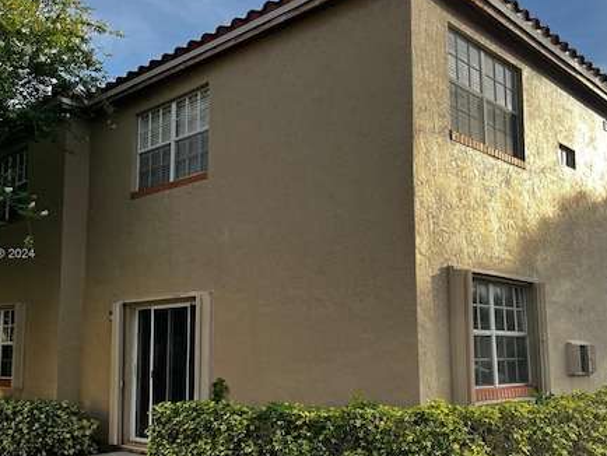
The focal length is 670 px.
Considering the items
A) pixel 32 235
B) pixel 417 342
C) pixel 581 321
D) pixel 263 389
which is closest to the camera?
pixel 417 342

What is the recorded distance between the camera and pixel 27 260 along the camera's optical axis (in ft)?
38.7

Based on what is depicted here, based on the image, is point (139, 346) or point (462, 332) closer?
point (462, 332)

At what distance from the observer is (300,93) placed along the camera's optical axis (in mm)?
8456

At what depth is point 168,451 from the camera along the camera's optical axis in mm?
7682

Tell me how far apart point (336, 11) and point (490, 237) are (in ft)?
10.8

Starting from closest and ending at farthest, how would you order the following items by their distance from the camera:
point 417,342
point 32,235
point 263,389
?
point 417,342, point 263,389, point 32,235

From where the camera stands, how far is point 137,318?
1043 centimetres

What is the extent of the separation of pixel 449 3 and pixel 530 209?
9.64 feet

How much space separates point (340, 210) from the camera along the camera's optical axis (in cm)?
777

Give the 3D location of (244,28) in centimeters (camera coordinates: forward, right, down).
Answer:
(891, -77, -259)

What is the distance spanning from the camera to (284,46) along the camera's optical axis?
28.6ft

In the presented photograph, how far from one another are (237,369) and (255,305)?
0.87 meters

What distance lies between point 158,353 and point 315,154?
13.2 ft

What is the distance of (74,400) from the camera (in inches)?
428

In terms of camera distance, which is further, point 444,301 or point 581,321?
point 581,321

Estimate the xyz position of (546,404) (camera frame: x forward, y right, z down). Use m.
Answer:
(7.04, 2.55, 1.86)

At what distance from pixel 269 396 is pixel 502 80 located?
5.20m

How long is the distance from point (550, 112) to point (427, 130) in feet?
11.1

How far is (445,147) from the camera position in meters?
7.79

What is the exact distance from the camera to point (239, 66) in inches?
365

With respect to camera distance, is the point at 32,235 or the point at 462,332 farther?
the point at 32,235

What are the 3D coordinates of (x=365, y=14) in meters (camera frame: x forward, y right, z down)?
(7.92, 0.72, -2.47)
